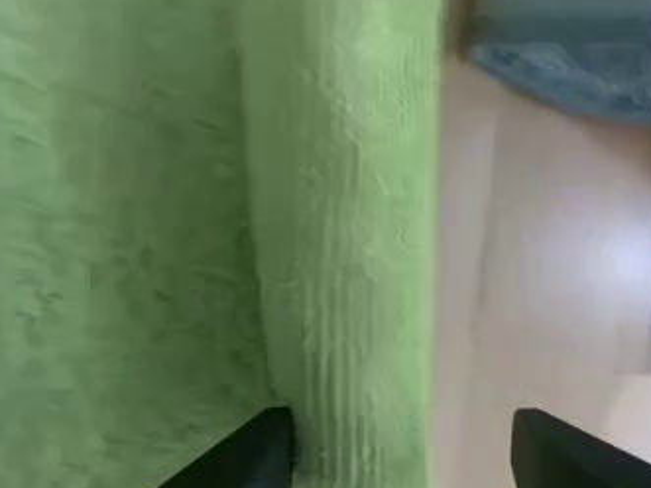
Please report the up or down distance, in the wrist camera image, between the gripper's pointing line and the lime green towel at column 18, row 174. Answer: 0.044 metres up
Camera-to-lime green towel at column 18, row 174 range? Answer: about 0.097 metres
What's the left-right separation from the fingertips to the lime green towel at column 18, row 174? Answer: 0.064 metres to the left
